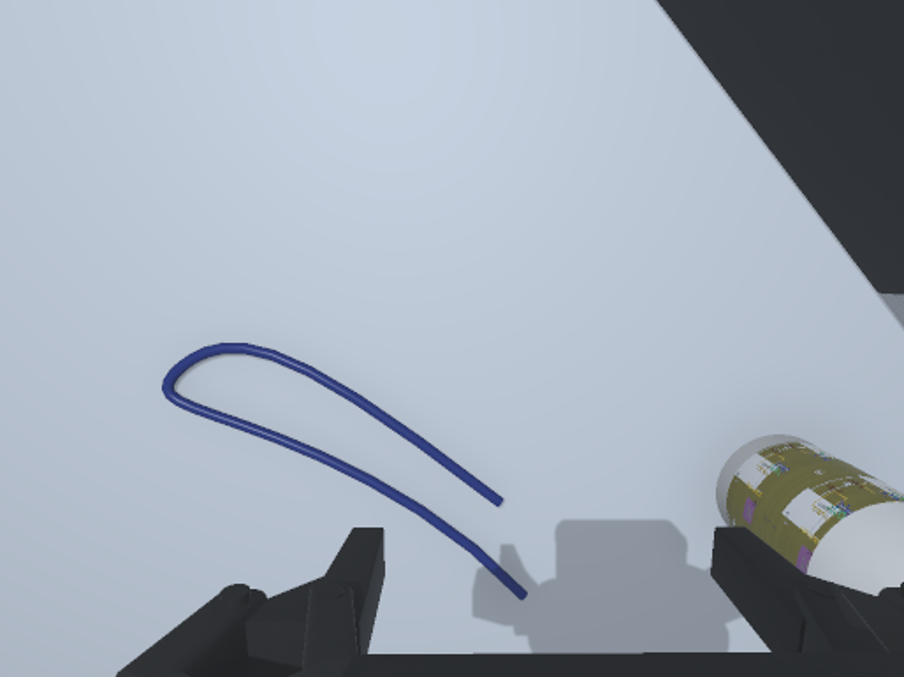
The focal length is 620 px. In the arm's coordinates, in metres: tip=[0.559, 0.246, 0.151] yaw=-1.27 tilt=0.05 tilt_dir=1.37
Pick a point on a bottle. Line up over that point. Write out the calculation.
Bottle: pixel (866, 533)
Going straight down, the gripper lands at: (508, 379)
Error right in the picture ≈ 0.125 m
Error up in the picture ≈ -0.036 m
Picture right, in the arm's axes = (cos(yaw), sin(yaw)) = (cos(-1.27), sin(-1.27)) = (0.296, -0.955)
Picture up, in the arm's axes = (-sin(yaw), cos(yaw)) = (0.955, 0.296)
Move = error right * picture right + error up * picture up = 0.125 * (0.296, -0.955) + (-0.036) * (0.955, 0.296) = (0.003, -0.130) m
Goal = tip + move = (0.559, 0.246) + (0.003, -0.130) = (0.562, 0.116) m
Distance to move = sqrt(0.003^2 + (-0.130)^2) = 0.130 m
Lined up already (within 0.02 m)? 0.130 >= 0.02, so no
